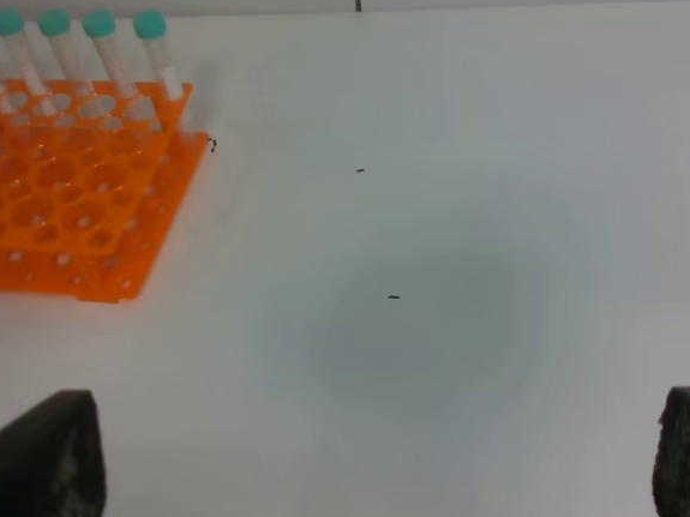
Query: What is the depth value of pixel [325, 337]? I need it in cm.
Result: 45.5 centimeters
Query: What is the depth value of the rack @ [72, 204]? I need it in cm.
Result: 48.4 centimeters
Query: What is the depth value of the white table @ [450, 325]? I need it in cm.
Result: 45.1 centimeters
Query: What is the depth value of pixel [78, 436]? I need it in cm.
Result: 10.8 centimeters
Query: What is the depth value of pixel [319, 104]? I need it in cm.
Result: 62.1 centimeters
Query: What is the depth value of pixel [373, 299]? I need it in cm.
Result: 47.2 centimeters
